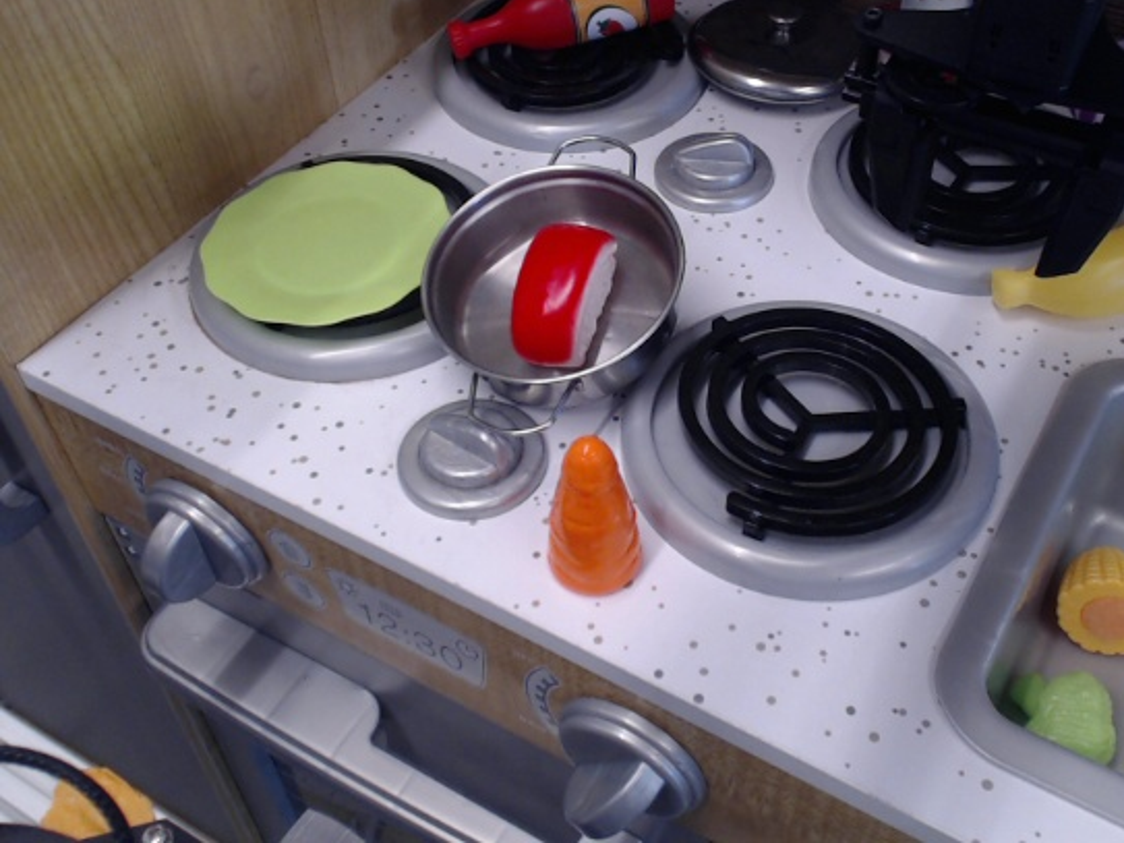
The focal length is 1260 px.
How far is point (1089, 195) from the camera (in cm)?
36.2
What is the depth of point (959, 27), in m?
0.37
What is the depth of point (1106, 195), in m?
0.36
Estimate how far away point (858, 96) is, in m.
0.39
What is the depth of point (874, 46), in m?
0.37
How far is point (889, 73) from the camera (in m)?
0.37
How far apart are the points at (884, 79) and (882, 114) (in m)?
0.01
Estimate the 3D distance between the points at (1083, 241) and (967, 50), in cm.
6.7
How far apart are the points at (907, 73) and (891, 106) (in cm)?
1.1
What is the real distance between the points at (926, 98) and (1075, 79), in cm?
4.4
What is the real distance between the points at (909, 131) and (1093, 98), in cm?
5.8
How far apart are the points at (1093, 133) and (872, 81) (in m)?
0.07
